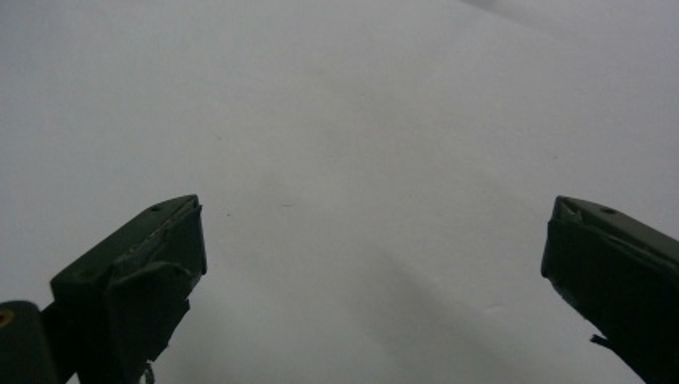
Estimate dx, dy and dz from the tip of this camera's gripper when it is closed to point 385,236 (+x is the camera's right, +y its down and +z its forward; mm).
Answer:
(12, 13, 42)

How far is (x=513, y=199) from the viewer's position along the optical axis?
0.159 meters

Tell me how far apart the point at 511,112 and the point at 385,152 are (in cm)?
7.1

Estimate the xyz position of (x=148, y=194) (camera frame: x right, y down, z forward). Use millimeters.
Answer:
(-93, 1, 170)

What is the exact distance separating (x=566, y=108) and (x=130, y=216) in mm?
226

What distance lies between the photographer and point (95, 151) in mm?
183

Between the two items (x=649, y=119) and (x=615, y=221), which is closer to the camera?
(x=615, y=221)

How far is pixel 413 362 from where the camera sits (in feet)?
0.433

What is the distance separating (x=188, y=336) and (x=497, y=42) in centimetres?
22.3

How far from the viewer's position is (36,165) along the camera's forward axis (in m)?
0.181

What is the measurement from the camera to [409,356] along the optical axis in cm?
13.3

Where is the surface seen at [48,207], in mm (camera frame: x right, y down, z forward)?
(-142, 8, 169)

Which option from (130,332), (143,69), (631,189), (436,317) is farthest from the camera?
(143,69)

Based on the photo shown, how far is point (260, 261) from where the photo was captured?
0.152m

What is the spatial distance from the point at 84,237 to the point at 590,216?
194 mm

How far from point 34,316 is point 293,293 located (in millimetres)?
97

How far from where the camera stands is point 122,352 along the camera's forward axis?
2.37 inches

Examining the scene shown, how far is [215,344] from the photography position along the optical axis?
0.138 metres

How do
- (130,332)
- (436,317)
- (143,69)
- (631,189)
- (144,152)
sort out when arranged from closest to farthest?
(130,332) → (436,317) → (631,189) → (144,152) → (143,69)

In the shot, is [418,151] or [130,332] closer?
[130,332]

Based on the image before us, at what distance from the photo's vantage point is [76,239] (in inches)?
6.33

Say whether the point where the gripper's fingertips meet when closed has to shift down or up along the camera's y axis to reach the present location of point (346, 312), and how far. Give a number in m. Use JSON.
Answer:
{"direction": "down", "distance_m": 0.043}

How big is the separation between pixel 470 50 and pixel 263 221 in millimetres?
153

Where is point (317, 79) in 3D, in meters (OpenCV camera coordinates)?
(-0.012, -0.064, 0.198)

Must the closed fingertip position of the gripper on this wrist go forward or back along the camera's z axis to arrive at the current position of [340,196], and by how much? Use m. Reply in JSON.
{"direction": "forward", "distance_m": 0.052}

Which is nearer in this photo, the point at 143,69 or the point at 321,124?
the point at 321,124

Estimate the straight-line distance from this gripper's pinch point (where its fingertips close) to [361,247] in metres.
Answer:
0.044
